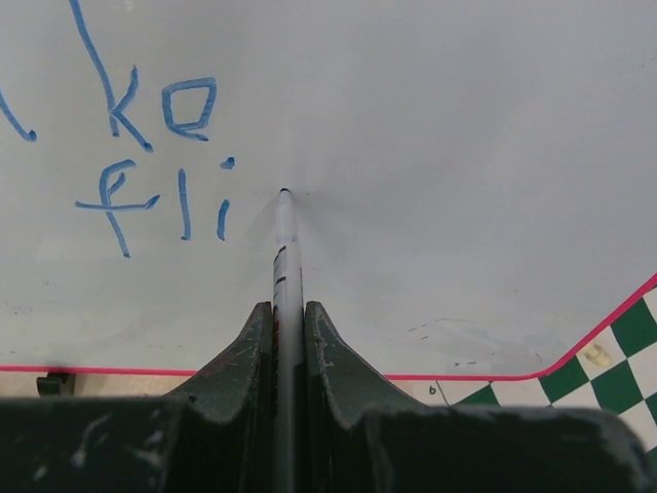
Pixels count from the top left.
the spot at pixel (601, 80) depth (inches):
6
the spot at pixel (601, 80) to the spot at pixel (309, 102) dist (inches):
4
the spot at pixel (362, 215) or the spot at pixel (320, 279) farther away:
spot at pixel (320, 279)
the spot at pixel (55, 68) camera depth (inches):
5
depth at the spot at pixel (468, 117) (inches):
7
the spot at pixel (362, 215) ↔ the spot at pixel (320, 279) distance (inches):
2
